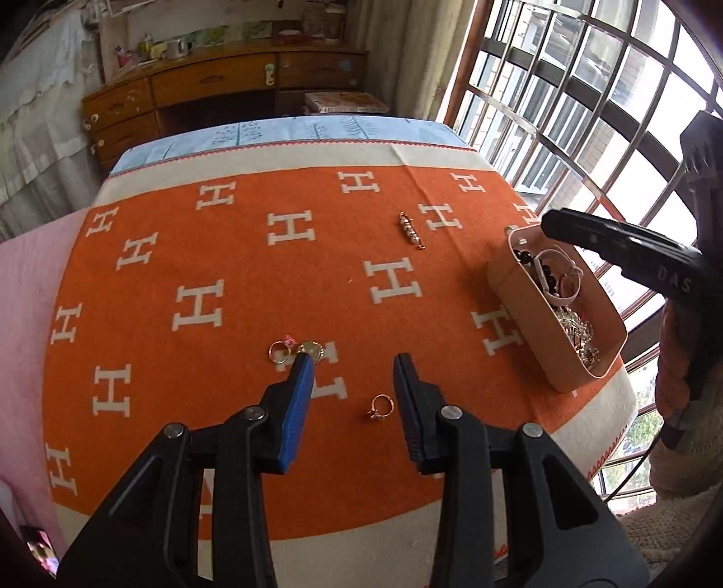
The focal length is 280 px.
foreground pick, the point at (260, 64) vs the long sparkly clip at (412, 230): the long sparkly clip at (412, 230)
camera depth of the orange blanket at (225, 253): 0.243 m
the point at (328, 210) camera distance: 0.292 m
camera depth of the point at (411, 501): 0.146 m
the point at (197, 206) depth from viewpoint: 0.274 m
